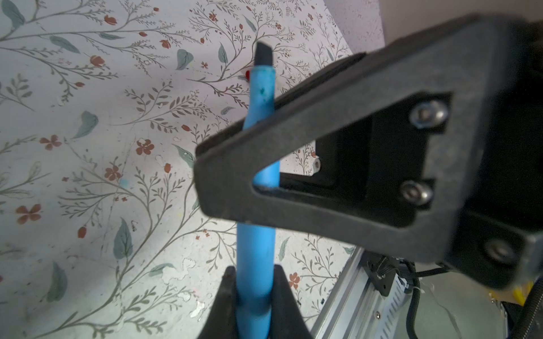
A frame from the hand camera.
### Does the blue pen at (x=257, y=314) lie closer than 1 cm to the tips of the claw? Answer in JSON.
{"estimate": false}

